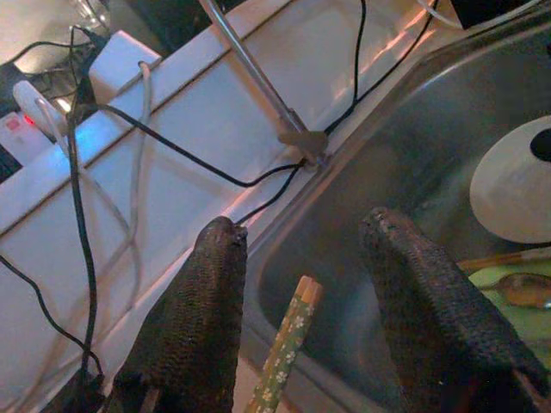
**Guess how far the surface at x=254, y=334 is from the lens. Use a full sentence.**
The surface at x=254, y=334 sits 31.5 cm from the camera.

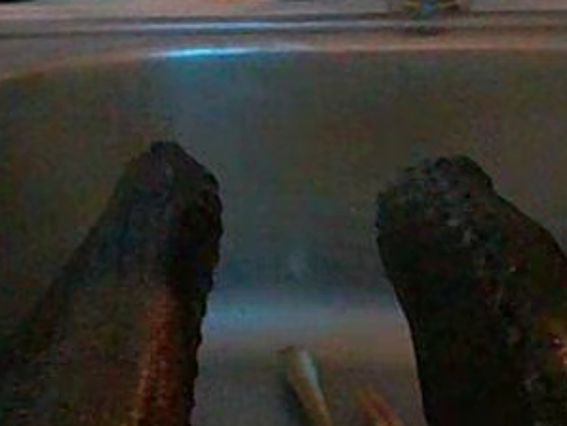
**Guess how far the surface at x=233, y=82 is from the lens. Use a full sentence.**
The surface at x=233, y=82 sits 38.3 cm from the camera.

